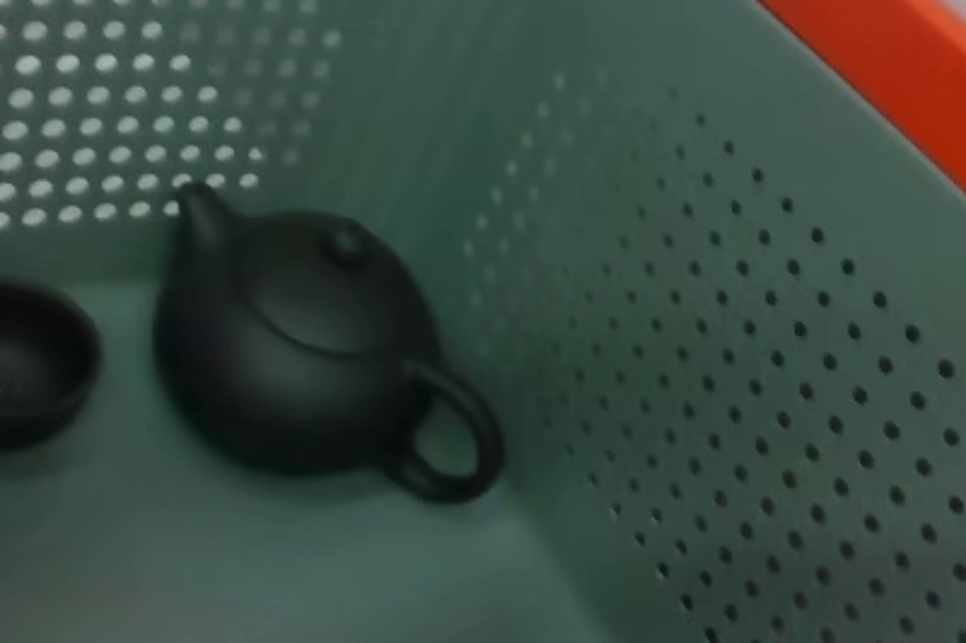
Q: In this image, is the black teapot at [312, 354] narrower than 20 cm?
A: Yes.
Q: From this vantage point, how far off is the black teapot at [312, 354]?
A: Around 38.5 cm.
